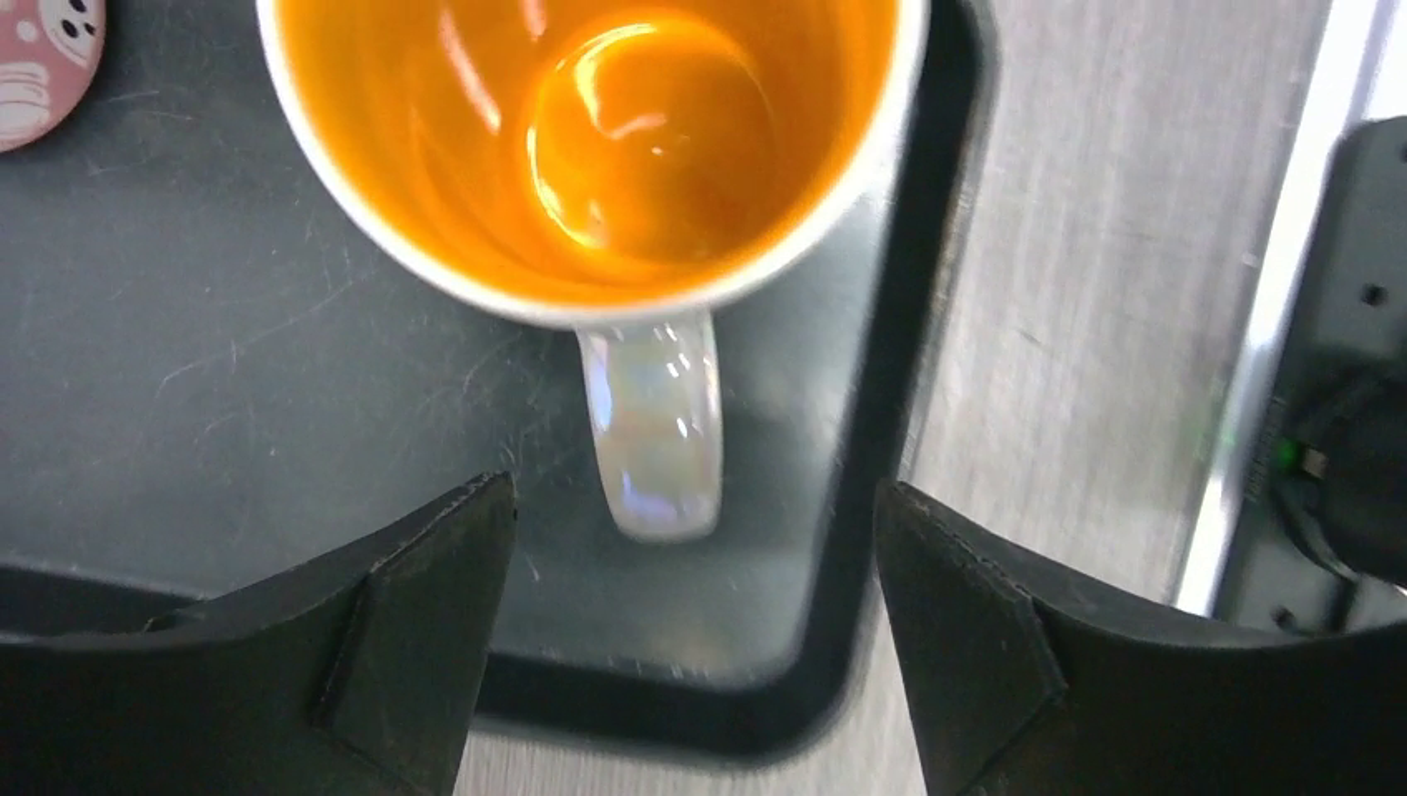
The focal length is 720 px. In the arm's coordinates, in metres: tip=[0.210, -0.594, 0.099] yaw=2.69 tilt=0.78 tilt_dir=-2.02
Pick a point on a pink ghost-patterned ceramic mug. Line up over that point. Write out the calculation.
Pink ghost-patterned ceramic mug: pixel (50, 95)
Spot straight below the gripper: (691, 488)
Offset right in the picture ≈ -0.174 m
Offset up in the picture ≈ 0.096 m
Picture right, in the arm's axes = (cos(yaw), sin(yaw)) = (cos(2.69), sin(2.69)) = (-0.900, 0.436)
Picture up, in the arm's axes = (-sin(yaw), cos(yaw)) = (-0.436, -0.900)
Move = offset right × picture right + offset up × picture up = -0.174 × (-0.900, 0.436) + 0.096 × (-0.436, -0.900) = (0.115, -0.162) m
Target = tip + move = (0.210, -0.594) + (0.115, -0.162) = (0.325, -0.756) m
Length of the move = √(0.115² + (-0.162)²) = 0.199 m
Lined up before moving (within 0.02 m)? 0.199 ≥ 0.02, so no
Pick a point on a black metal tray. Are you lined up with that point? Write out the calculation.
Black metal tray: pixel (256, 393)
Spot straight below the gripper: (691, 488)
Offset right in the picture ≈ -0.135 m
Offset up in the picture ≈ 0.013 m
Picture right, in the arm's axes = (cos(yaw), sin(yaw)) = (cos(2.69), sin(2.69)) = (-0.900, 0.436)
Picture up, in the arm's axes = (-sin(yaw), cos(yaw)) = (-0.436, -0.900)
Move = offset right × picture right + offset up × picture up = -0.135 × (-0.900, 0.436) + 0.013 × (-0.436, -0.900) = (0.116, -0.071) m
Target = tip + move = (0.210, -0.594) + (0.116, -0.071) = (0.326, -0.665) m
Length of the move = √(0.116² + (-0.071)²) = 0.136 m
Lined up (within 0.02 m)? 0.136 ≥ 0.02, so no
